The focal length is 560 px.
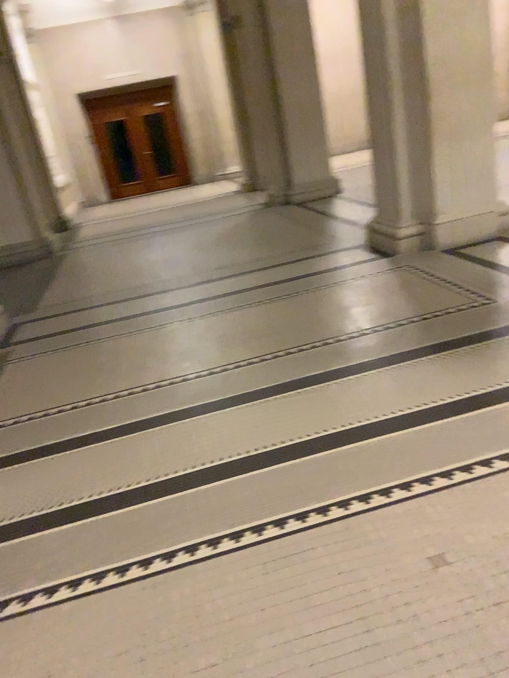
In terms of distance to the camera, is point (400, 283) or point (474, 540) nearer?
point (474, 540)

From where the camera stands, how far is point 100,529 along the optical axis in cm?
214

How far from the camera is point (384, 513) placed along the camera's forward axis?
195 centimetres

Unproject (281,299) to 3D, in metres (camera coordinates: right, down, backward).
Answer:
(0.22, -0.25, -4.41)

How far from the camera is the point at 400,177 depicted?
4.91m

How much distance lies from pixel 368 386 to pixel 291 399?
39 cm

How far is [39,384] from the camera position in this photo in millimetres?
3654

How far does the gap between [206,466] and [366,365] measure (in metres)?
1.10

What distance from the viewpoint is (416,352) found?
10.1 ft

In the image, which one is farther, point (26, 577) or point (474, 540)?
point (26, 577)

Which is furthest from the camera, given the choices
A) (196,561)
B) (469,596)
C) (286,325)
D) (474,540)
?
(286,325)

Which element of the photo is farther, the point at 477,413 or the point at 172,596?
the point at 477,413

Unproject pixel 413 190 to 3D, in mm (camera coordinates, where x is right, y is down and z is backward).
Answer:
(1389, -1222, -4883)

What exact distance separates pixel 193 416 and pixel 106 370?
1.03 meters

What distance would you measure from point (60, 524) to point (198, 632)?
33.0 inches

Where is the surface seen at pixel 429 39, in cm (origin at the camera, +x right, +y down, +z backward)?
(141, -234, -450)

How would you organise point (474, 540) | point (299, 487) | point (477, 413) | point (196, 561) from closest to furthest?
point (474, 540)
point (196, 561)
point (299, 487)
point (477, 413)

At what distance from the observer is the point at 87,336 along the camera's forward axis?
438 cm

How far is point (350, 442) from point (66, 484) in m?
1.25

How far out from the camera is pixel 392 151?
496 centimetres

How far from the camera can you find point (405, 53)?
4.64m

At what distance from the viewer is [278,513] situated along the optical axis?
2051mm

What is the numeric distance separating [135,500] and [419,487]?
1.11m
